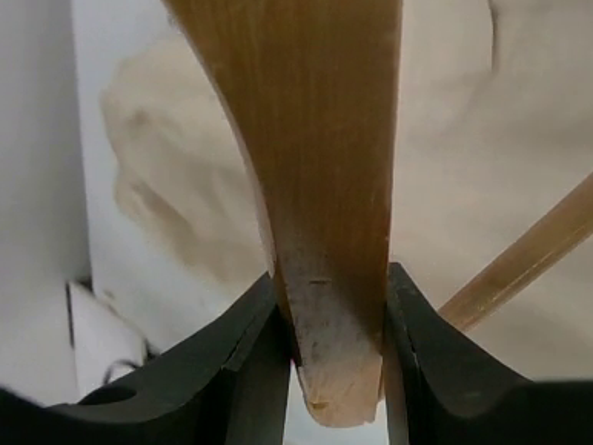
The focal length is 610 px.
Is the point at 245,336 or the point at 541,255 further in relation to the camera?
the point at 541,255

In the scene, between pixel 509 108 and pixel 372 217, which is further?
pixel 509 108

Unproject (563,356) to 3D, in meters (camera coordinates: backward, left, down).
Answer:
(-0.282, -0.128, 0.065)

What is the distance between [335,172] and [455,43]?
22.1 cm

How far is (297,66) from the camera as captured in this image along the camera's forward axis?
7.2 cm

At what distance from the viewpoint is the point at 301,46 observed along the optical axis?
0.070 meters

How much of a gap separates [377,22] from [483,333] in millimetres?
275

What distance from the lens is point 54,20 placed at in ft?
2.427

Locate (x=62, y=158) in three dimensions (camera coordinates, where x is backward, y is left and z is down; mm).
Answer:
(-793, 293, -81)

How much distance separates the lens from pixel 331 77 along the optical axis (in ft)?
0.242

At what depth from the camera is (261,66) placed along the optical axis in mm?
72

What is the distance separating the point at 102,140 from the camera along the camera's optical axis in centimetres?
68.9

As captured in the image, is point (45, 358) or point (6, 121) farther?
point (45, 358)

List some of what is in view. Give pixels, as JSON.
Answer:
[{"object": "hanger", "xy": [311, 56]}]

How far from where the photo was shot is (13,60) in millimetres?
724

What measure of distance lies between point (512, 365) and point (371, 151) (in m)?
0.257

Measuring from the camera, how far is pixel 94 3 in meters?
0.641

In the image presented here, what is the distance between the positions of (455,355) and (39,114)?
765 millimetres
